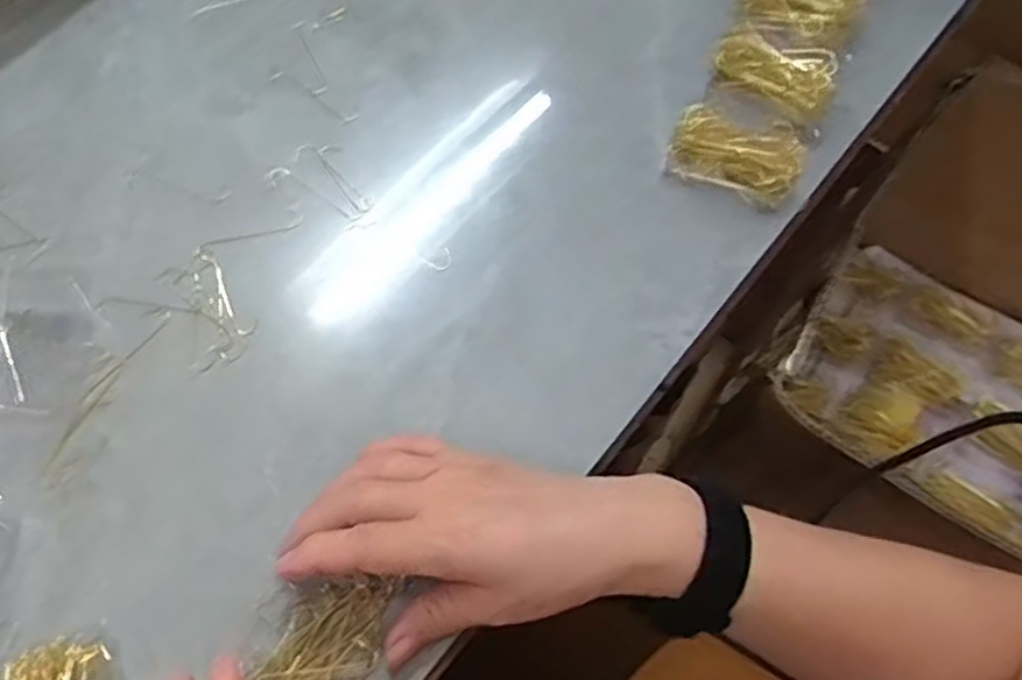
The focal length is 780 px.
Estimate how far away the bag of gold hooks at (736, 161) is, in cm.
45.9
